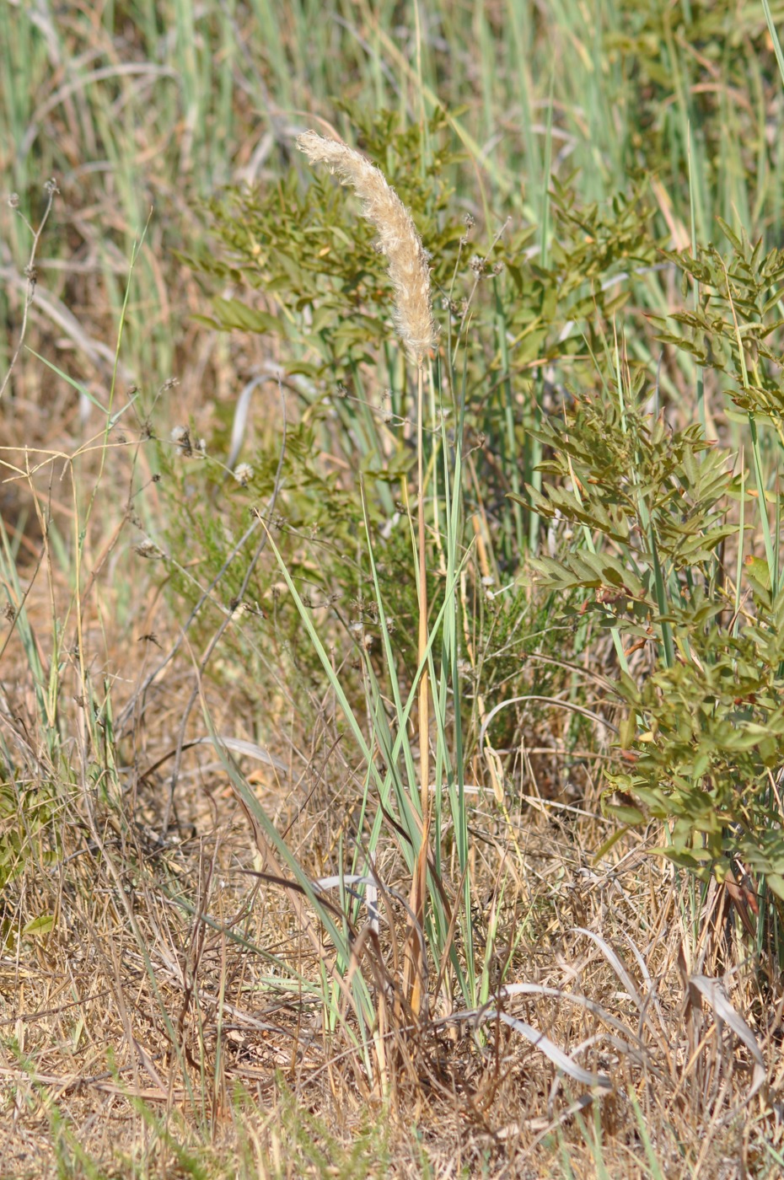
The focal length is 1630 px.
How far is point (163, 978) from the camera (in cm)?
124.1
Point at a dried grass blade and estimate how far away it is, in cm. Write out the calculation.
Location: (551, 1052)
Opposite edges: (491, 1011), (610, 1089)
Size in the image = √((610 - 491)² + (1089 - 1011)²) = 142 px
Actual size ≈ 9.5 cm
Depth = focal length · actual size / size in the image = 1630 · 9.5 / 142 = 109.0 cm
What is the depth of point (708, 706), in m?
1.101
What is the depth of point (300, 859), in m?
1.325
